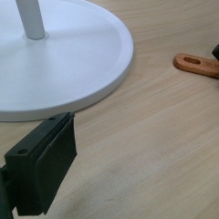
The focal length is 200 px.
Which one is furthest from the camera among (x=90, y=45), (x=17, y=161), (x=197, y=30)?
(x=197, y=30)

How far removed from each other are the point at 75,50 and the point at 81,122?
3.33 inches

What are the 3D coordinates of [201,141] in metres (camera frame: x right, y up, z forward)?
(0.078, -0.027, 0.161)

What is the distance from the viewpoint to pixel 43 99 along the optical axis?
0.165 metres

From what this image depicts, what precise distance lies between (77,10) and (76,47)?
0.080 m

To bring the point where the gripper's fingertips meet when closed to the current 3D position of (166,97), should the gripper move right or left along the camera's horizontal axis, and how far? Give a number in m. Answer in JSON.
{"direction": "right", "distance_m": 0.033}

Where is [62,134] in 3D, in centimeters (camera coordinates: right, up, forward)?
(-1.9, -1.0, 8.5)

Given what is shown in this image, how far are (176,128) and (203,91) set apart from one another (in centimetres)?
6.3

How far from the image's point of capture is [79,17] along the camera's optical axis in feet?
0.828

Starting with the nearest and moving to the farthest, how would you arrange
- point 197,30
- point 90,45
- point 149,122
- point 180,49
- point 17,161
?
point 17,161 < point 149,122 < point 90,45 < point 180,49 < point 197,30

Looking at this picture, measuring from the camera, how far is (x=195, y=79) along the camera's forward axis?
0.698ft

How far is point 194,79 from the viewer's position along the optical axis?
0.697ft

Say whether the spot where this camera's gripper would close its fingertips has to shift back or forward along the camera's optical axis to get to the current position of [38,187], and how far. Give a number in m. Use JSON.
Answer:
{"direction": "back", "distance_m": 0.044}

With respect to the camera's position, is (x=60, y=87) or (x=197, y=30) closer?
(x=60, y=87)

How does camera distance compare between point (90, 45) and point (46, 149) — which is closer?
point (46, 149)

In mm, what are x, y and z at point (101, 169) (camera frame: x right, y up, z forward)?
(-5, -42, 142)

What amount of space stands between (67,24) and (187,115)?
17.1 centimetres

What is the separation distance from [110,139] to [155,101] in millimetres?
61

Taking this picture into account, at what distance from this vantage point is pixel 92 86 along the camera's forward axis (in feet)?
0.585

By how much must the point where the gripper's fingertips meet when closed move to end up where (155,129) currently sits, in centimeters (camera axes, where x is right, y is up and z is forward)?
(1.6, -0.9, 5.5)

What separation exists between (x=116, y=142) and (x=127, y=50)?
0.359 ft

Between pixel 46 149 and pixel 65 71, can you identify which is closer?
pixel 46 149

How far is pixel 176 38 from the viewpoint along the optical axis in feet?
0.863

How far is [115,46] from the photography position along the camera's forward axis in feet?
0.721

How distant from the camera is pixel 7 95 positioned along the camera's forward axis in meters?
0.165

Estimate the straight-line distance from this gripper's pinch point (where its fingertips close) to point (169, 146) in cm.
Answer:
5.6

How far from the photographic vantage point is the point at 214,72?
0.690ft
